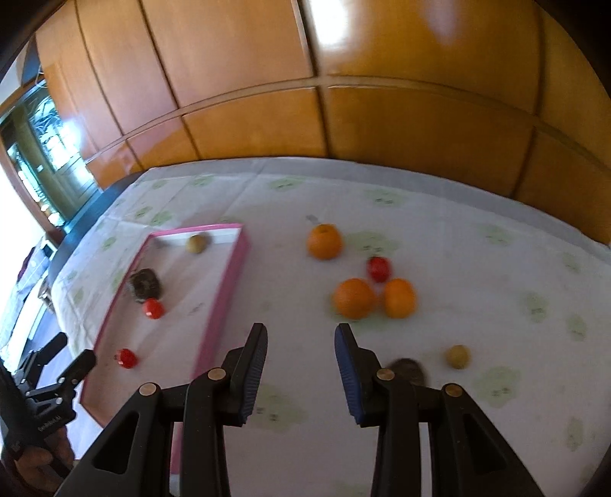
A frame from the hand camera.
### how far is it the surface at (448, 262) to the surface at (170, 319)
Use inches.
13.6

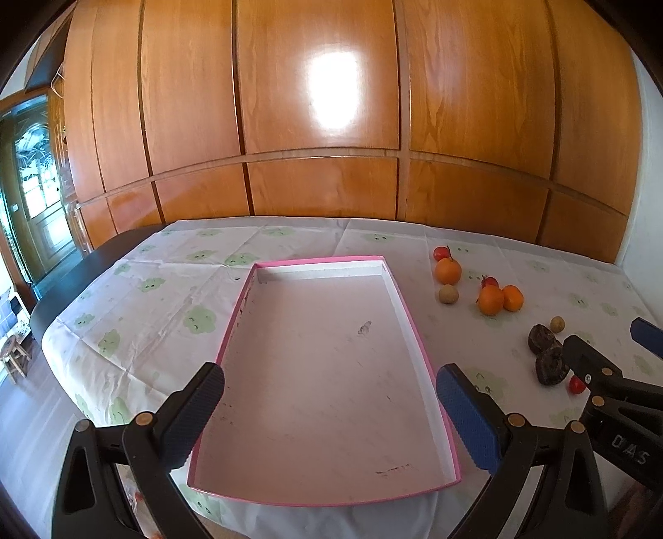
### how far is it the surface at (209, 328) to the surface at (443, 88)
Use inches.
23.6

